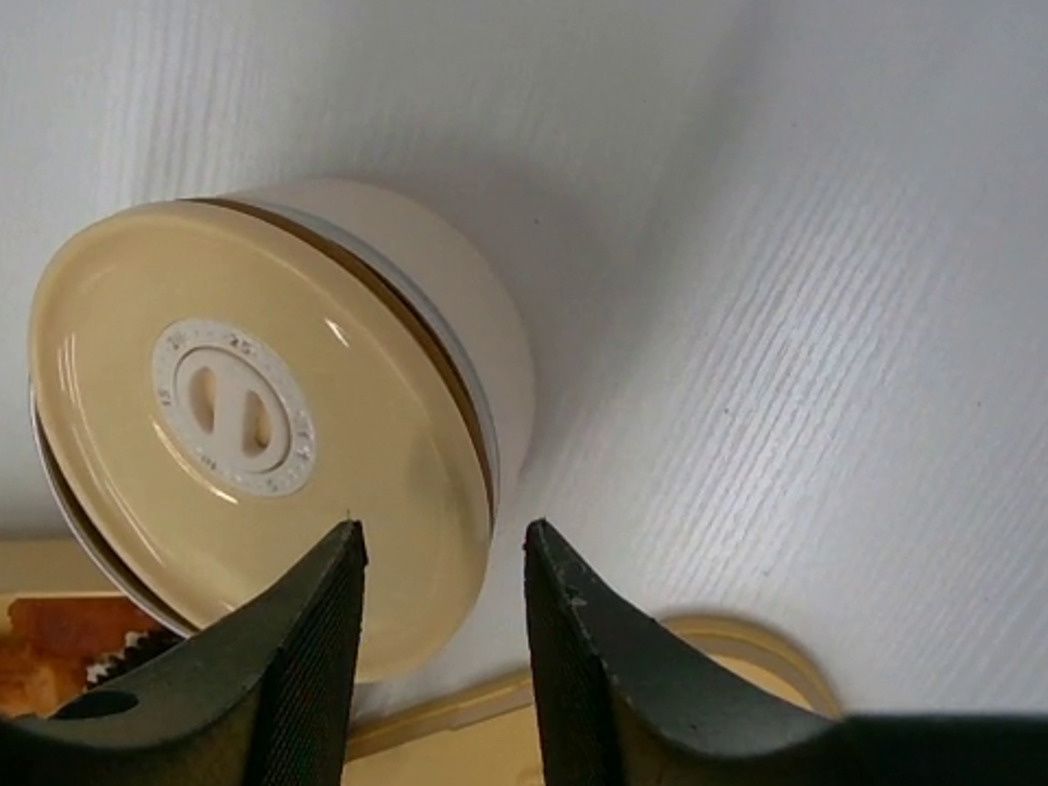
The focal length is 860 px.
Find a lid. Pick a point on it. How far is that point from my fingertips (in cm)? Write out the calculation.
Where the fingertips would meet: pixel (439, 532), depth ≈ 14.9 cm
Lid: pixel (234, 402), depth ≈ 17.8 cm
Ahead = object depth − fingertip depth = 17.8 − 14.9 = 2.9 cm
Right of the fingertips ≈ -4.3 cm
Down from the fingertips ≈ -2.3 cm
Straight-line distance = √(ahead² + right² + down²) = √(2.9² + (-4.3)² + (-2.3)²) = 5.7 cm
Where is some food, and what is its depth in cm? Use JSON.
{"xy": [20, 671], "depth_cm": 30.5}
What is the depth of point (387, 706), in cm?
29.4
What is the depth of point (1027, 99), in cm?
18.5
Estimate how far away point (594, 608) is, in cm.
10.2
